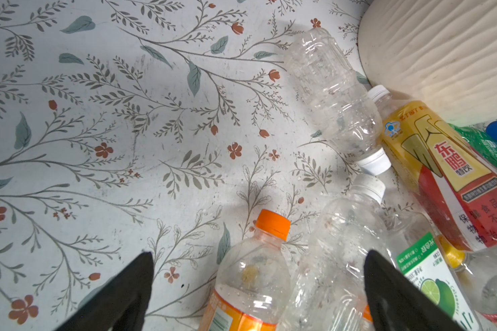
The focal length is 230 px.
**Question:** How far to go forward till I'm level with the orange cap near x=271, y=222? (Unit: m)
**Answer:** 0.085

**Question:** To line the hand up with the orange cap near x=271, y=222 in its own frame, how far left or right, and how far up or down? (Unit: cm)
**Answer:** right: 1.5 and down: 6.6

